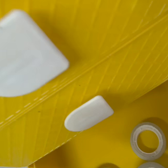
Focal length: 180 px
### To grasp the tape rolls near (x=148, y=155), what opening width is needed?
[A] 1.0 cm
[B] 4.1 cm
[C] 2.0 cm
B

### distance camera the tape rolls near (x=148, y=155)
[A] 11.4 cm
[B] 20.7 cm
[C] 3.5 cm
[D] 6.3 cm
B

